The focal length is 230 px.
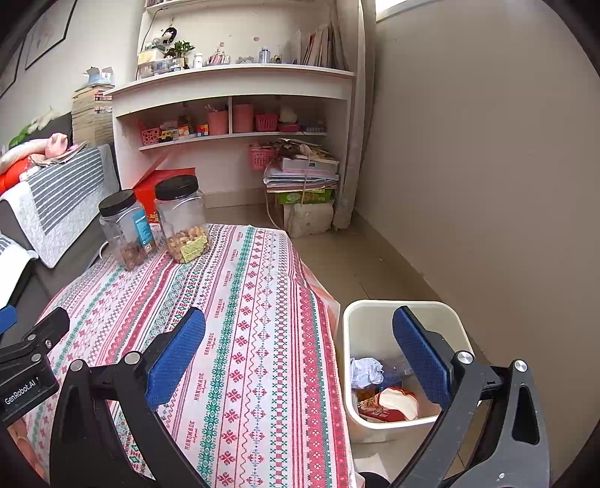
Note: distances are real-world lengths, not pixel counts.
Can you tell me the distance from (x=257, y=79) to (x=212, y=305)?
771 mm

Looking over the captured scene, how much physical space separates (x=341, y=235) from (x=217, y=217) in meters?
0.669

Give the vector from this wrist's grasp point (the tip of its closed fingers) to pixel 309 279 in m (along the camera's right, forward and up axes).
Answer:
(0.021, 0.429, -0.048)

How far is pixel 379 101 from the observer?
80.6 cm

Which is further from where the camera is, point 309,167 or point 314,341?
point 309,167

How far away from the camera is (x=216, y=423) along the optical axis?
19.7cm

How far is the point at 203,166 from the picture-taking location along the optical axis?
1167mm

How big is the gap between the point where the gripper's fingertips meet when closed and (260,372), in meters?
0.194

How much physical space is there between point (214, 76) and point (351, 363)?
0.966 m

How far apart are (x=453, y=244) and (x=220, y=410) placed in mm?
679

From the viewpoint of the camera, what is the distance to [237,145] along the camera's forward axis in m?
1.164

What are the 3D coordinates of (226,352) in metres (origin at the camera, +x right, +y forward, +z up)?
(-0.103, 0.285, -0.149)

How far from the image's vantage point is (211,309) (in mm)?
352

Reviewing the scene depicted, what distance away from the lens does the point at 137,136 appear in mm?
820

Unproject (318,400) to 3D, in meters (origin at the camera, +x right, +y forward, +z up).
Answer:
(0.021, 0.234, -0.188)

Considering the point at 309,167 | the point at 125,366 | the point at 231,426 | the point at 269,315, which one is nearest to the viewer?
the point at 125,366

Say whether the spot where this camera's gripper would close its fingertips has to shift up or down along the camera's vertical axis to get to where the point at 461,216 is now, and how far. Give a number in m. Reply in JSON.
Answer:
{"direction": "up", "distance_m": 0.117}

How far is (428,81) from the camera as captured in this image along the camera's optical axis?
0.524 meters

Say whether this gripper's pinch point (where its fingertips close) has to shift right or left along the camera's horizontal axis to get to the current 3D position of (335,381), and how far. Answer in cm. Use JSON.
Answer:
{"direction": "right", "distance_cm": 4.4}

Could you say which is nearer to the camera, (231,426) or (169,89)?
(231,426)

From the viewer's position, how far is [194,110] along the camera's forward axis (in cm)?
95.0

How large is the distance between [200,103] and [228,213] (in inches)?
25.27

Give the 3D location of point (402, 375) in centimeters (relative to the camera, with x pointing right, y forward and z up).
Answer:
(21.3, 39.2, -27.3)

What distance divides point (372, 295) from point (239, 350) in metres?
0.578

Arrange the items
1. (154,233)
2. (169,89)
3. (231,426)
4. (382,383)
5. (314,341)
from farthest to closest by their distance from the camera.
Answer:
1. (169,89)
2. (154,233)
3. (382,383)
4. (314,341)
5. (231,426)

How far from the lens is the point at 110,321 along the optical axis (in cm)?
28.9

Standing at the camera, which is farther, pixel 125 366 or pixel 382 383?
pixel 382 383
